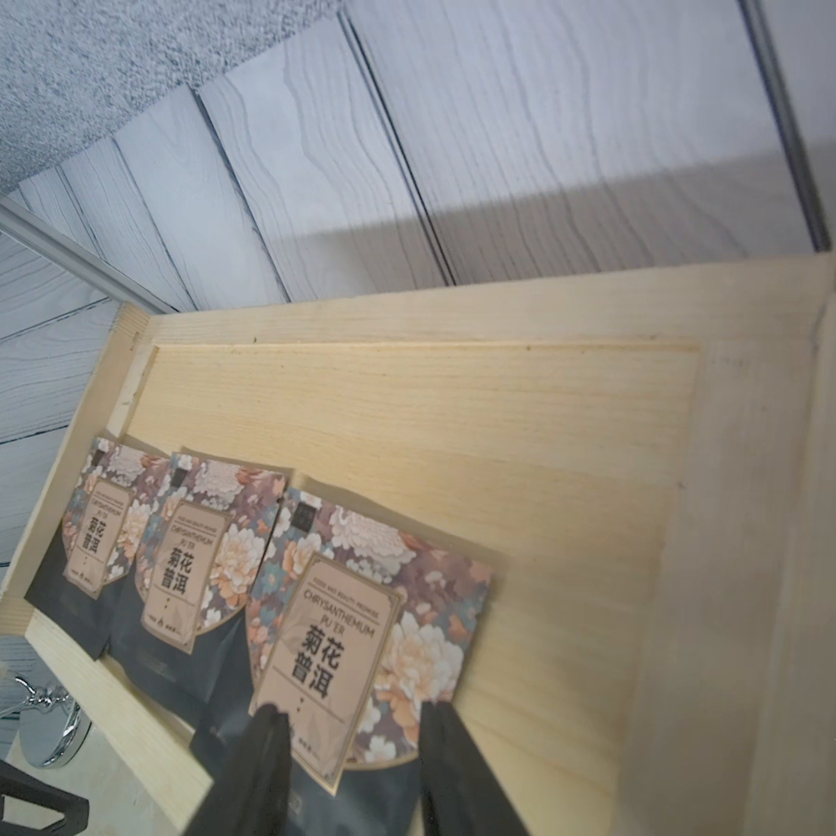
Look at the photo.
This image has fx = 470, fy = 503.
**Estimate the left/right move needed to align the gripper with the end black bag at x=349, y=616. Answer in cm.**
0.3 centimeters left

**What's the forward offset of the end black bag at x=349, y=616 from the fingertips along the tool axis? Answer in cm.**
4.0 centimeters

